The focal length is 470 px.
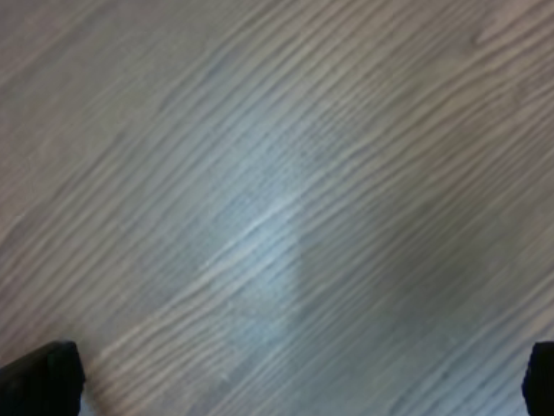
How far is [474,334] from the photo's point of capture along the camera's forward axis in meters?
0.332

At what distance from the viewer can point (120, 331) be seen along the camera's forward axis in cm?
36.0

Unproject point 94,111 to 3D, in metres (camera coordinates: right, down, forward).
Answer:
(-0.141, -0.075, 0.365)

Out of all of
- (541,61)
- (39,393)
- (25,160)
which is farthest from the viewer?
(25,160)

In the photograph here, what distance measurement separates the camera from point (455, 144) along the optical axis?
1.100 feet

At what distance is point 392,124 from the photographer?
340 millimetres

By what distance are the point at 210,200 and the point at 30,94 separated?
0.167 metres

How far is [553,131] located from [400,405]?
0.746ft

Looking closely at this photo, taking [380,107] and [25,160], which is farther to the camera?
[25,160]

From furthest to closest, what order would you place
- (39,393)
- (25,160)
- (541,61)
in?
(25,160)
(541,61)
(39,393)

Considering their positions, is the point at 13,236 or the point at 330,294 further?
the point at 13,236

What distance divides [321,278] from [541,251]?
0.525 feet

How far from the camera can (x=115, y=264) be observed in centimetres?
36.1

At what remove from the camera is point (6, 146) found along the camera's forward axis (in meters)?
0.372

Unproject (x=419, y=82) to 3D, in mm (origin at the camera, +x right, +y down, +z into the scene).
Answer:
(106, -93, 339)

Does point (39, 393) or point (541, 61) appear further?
point (541, 61)

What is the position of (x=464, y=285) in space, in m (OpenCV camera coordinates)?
(0.136, 0.056, 0.334)

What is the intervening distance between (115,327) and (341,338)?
170mm

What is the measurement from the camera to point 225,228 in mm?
353

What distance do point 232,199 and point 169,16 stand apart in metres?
0.150

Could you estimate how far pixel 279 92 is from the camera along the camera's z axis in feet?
1.147

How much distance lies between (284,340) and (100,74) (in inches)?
9.74

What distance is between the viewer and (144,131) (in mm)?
360
